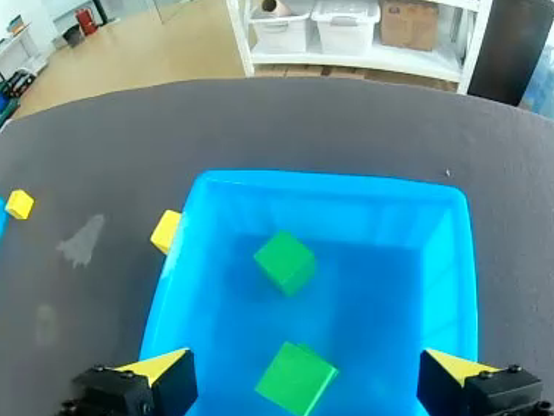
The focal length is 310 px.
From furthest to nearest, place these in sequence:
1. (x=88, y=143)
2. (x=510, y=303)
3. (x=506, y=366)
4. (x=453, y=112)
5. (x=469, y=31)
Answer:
(x=469, y=31) → (x=88, y=143) → (x=453, y=112) → (x=510, y=303) → (x=506, y=366)

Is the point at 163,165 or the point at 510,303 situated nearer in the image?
the point at 510,303

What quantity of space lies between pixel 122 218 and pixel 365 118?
26.8cm

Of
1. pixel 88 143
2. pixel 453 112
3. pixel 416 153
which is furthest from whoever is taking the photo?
pixel 88 143

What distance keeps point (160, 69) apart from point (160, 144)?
6.411 ft

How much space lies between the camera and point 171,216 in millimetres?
242

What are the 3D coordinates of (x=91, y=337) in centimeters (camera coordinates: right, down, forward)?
(-17.5, 11.0, 23.1)

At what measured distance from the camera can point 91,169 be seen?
1.157 ft

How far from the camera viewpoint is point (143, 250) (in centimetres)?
26.8

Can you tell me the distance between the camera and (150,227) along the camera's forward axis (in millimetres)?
280

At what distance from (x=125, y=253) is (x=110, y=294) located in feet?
0.14

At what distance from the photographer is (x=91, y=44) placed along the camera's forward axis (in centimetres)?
283.7

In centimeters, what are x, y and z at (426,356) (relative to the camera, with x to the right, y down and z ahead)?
(5.1, 5.1, 9.0)

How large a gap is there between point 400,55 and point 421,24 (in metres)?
0.20

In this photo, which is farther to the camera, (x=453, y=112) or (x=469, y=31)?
(x=469, y=31)

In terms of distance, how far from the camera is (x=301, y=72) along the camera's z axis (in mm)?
1506

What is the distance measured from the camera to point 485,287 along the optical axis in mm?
190

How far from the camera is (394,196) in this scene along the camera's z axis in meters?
0.17

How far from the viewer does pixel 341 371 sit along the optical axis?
178 millimetres

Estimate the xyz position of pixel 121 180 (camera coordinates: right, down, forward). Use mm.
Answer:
(-179, -36, 326)

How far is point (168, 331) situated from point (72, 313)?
169 mm

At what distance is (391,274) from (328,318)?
0.181 feet

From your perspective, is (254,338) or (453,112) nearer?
(254,338)
